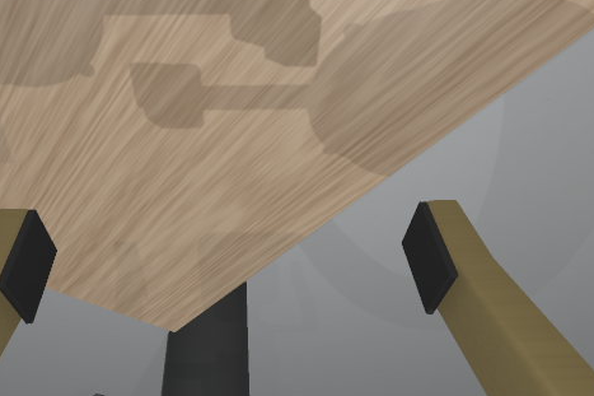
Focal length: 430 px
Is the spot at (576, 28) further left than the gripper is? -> No.
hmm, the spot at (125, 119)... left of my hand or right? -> Left.
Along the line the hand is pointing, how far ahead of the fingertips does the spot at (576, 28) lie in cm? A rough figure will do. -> Around 8 centimeters.
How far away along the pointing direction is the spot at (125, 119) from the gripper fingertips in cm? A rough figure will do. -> Around 8 centimeters.
